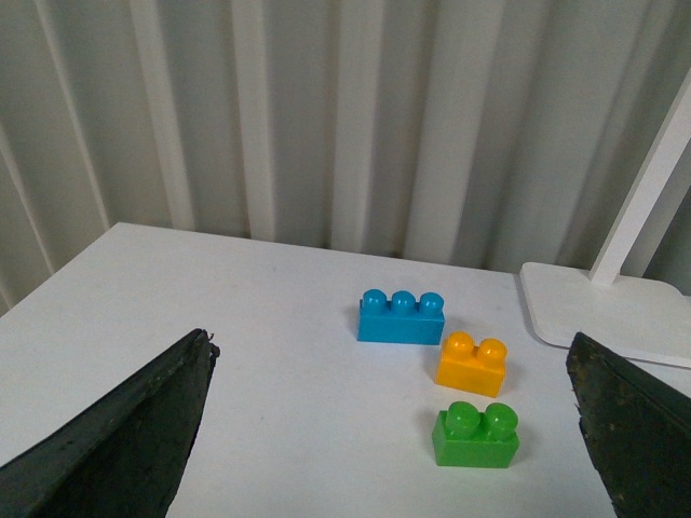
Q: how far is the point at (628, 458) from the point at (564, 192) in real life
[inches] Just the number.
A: 24.6
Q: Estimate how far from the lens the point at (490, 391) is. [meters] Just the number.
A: 0.442
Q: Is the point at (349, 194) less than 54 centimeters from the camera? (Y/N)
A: N
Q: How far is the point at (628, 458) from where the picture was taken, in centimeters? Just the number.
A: 7.9
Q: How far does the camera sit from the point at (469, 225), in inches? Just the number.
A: 27.5
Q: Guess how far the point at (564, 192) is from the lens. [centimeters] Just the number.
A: 62.5
